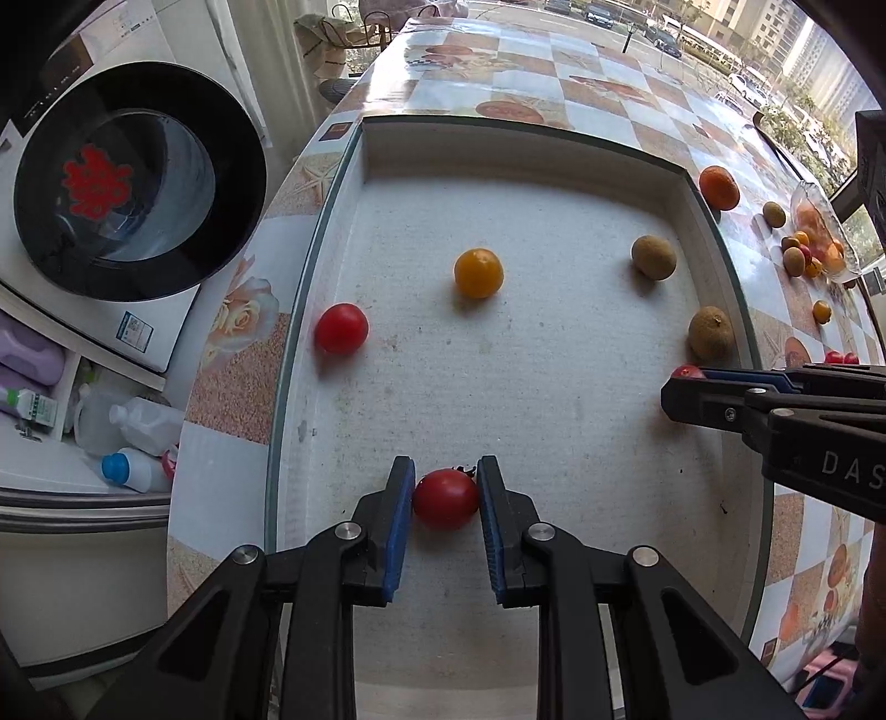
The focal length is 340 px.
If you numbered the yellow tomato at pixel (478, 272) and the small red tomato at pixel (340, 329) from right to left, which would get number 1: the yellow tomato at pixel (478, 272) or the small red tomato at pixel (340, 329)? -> The yellow tomato
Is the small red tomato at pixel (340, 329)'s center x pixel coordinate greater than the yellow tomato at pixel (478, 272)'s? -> No
